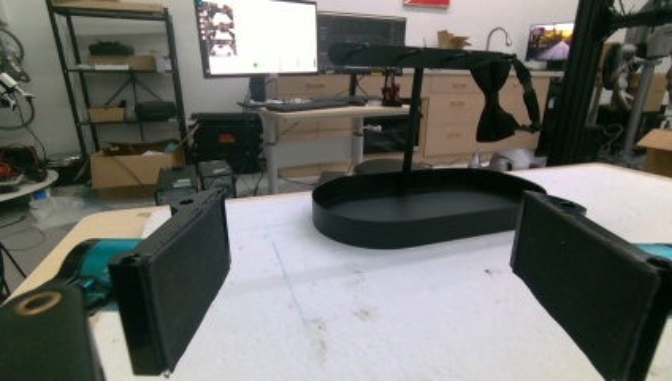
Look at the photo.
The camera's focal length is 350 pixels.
* **depth to pixel x=328, y=257:** 32.7 cm
* **camera-to-pixel x=517, y=178 distance:** 47.6 cm
* **pixel x=622, y=121–pixel x=517, y=178 distance:** 373.3 cm
* **est. distance pixel x=267, y=310 to pixel x=118, y=54:** 310.3 cm
